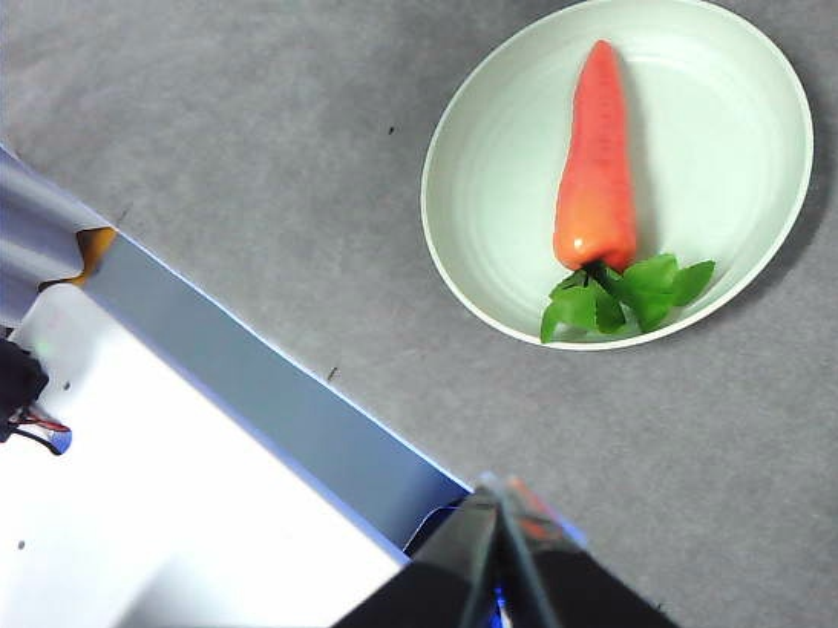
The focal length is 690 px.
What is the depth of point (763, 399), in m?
0.323
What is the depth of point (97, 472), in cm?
43.7
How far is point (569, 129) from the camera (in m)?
0.390
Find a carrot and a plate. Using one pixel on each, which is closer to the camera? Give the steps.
Carrot: at (596, 241), depth ≈ 32.6 cm
Plate: at (719, 106), depth ≈ 36.2 cm
Depths: 32.6 < 36.2
Closer to the camera: carrot
